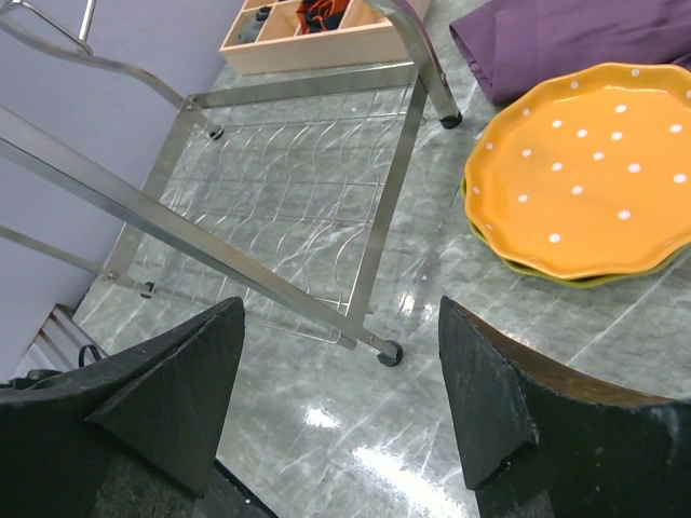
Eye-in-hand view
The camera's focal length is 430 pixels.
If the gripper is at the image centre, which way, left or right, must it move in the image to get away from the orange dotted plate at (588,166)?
left
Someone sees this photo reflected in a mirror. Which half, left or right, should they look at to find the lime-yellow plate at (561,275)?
left
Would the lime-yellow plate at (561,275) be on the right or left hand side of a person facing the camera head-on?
left
